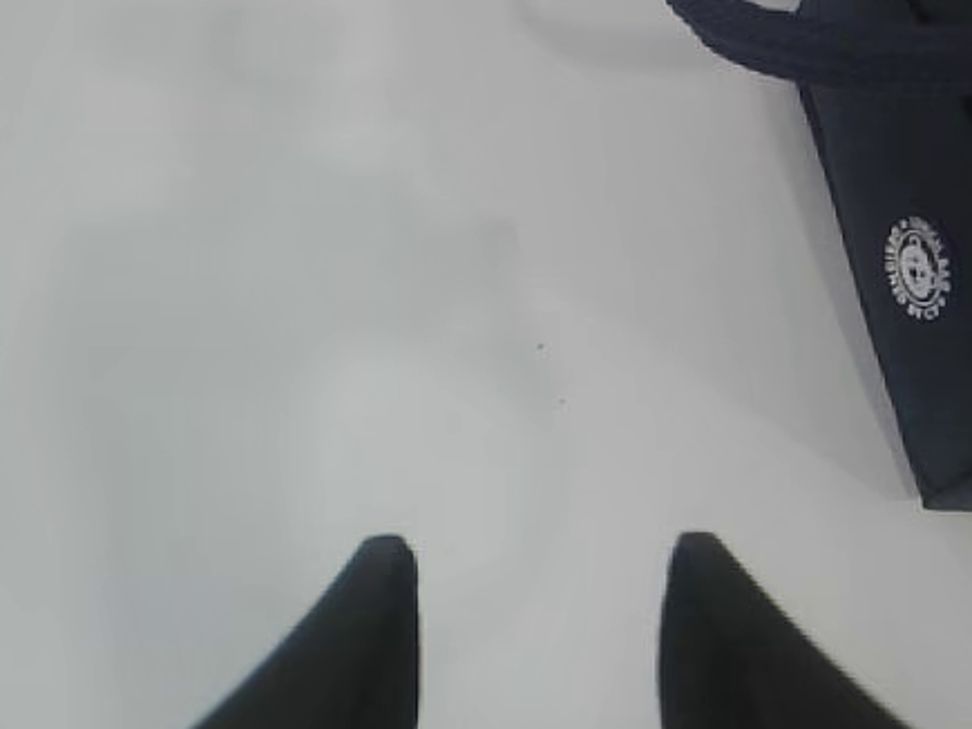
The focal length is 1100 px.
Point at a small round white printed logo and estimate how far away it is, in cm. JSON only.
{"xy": [915, 253], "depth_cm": 36.1}
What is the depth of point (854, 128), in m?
0.396
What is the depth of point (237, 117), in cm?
48.6
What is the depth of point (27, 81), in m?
0.500
